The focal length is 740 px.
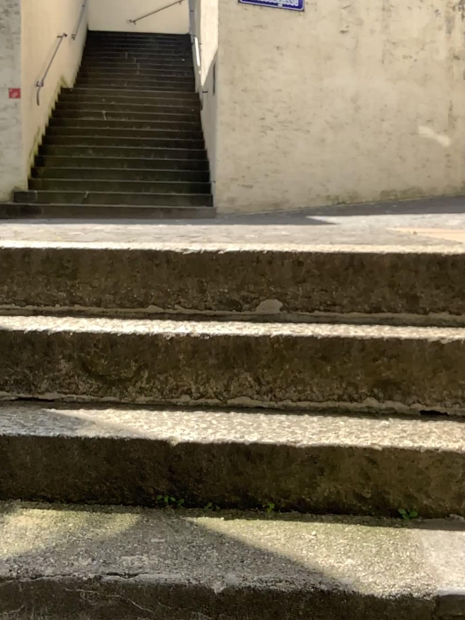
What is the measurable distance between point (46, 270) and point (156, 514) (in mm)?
858

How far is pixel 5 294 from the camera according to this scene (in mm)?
2040

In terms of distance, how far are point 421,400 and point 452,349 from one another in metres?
0.14

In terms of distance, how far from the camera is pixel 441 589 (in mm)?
1172

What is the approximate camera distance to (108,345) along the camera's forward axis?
69.6 inches

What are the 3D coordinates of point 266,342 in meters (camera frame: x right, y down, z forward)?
(0.08, 0.08, 1.73)

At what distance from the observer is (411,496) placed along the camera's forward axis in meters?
1.44

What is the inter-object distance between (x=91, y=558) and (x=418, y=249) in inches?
44.5

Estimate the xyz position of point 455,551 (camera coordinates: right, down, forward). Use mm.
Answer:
(395, 428, 1290)

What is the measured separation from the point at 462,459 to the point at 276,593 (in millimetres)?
477

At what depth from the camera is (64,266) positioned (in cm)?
203

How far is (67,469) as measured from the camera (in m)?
1.51

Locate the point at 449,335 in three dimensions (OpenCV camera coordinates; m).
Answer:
(0.50, 0.06, 1.70)

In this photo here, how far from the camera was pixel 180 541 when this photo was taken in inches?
52.4

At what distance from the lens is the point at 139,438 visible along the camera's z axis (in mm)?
1493

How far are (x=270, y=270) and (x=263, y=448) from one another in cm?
62

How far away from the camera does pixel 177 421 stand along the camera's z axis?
1.59m

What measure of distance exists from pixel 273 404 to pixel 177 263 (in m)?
0.51
